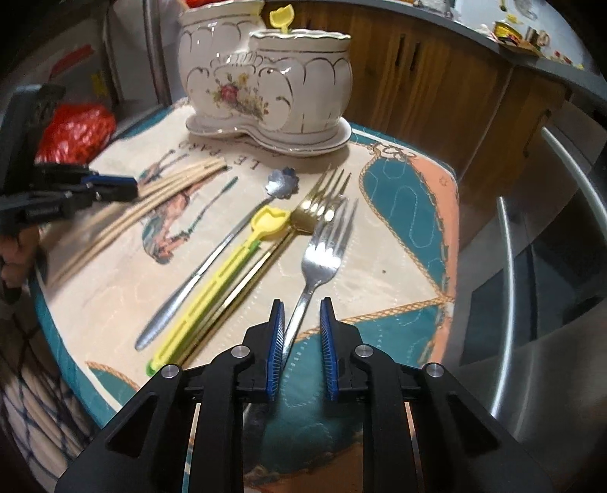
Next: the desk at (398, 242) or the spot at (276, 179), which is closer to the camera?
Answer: the desk at (398, 242)
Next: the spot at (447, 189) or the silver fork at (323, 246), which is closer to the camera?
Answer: the silver fork at (323, 246)
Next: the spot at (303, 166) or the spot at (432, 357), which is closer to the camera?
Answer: the spot at (432, 357)
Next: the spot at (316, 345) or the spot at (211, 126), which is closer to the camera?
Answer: the spot at (316, 345)
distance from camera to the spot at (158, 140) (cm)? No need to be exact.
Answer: 23 centimetres
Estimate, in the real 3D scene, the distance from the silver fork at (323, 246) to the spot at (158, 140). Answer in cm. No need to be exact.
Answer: 25 centimetres
